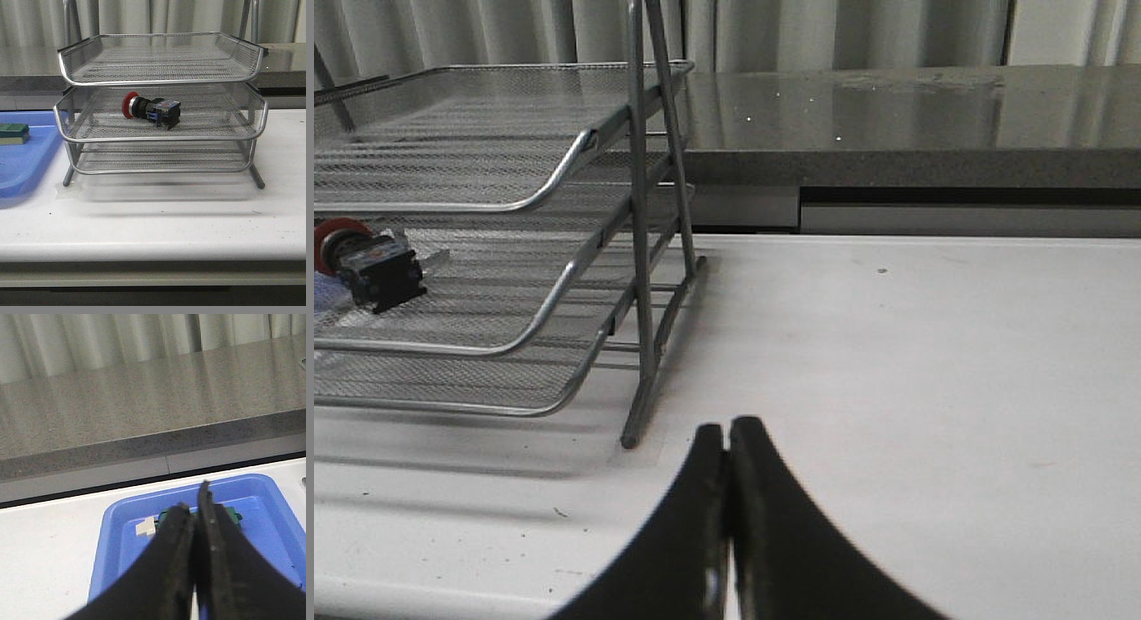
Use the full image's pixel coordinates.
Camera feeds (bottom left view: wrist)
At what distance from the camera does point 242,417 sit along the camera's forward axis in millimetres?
690

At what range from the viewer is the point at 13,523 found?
0.72 meters

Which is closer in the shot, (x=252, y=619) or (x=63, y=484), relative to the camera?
(x=252, y=619)

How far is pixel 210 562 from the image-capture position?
0.09 meters

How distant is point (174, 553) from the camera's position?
0.09 m

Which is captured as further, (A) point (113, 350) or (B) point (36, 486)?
(A) point (113, 350)

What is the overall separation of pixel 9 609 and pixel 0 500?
0.29 meters

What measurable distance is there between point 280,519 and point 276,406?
246 mm

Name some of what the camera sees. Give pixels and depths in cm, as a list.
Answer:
- blue tray (278, 523): 54.5 cm

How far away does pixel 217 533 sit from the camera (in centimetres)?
9.9

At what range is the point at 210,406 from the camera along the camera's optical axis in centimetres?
76.5

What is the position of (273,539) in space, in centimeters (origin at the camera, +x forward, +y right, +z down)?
(53.4, 15.9, 9.6)

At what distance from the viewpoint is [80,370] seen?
1.26 meters

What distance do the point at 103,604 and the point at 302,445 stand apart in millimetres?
694

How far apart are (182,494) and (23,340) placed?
0.84 m

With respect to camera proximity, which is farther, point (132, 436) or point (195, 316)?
point (195, 316)

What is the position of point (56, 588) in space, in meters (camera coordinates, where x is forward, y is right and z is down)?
(0.557, -0.124, 0.156)

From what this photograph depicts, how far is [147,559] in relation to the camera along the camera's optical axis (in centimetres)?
9.0
